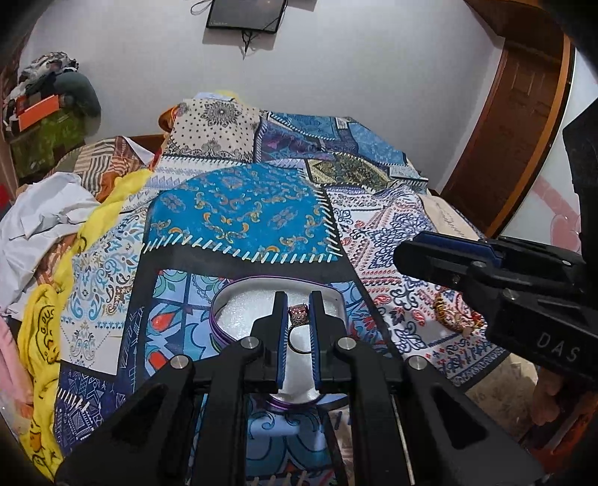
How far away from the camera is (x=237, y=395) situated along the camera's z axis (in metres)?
0.05

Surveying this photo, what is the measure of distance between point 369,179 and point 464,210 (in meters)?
1.76

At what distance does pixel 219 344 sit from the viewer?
140 millimetres

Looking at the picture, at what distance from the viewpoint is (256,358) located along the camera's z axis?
0.240ft

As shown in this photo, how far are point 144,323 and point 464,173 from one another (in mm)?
2345

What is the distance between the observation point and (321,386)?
0.07m

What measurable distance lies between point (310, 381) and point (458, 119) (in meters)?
2.30

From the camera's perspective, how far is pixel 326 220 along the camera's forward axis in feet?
0.94

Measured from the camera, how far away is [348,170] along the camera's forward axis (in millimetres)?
466

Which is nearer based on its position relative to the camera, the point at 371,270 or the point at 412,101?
the point at 371,270

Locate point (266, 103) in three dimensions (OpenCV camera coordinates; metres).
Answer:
(-0.207, -0.853, 1.231)

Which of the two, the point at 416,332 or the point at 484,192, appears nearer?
the point at 416,332

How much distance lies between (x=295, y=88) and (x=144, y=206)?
1336mm

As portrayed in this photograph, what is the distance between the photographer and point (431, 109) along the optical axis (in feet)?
4.62

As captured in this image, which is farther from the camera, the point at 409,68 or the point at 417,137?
the point at 417,137

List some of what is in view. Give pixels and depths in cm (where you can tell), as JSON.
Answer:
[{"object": "pink stone", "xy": [298, 318], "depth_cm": 15.0}, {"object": "purple-rimmed jewelry box", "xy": [239, 310], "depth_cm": 15.8}, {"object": "patchwork bedspread", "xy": [243, 209], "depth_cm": 26.9}, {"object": "wooden door", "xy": [515, 111]}]

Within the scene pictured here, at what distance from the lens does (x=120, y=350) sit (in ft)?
0.42

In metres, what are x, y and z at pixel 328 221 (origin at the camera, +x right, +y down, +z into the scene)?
(0.036, -0.025, 0.289)
